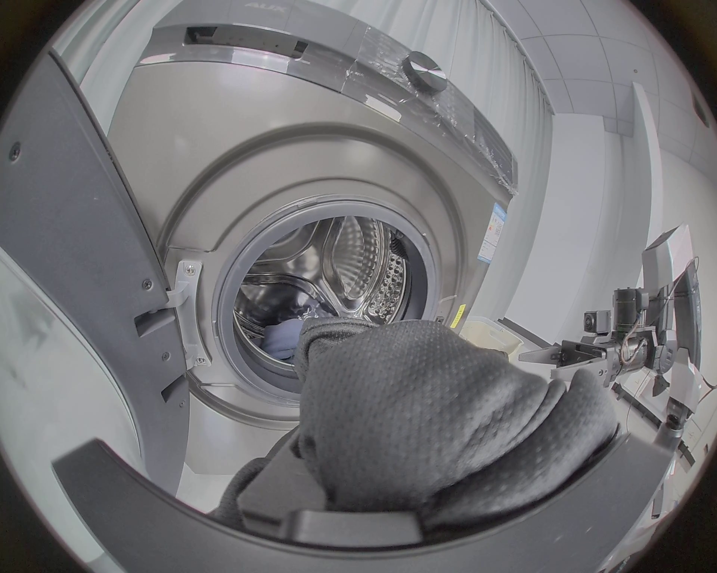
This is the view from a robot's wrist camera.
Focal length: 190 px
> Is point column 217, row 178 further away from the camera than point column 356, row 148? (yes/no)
No
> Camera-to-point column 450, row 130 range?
Approximately 19.0 cm
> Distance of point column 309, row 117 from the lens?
Approximately 13.6 cm
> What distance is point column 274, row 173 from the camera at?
Approximately 15.4 cm
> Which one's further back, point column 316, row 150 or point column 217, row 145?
Point column 316, row 150
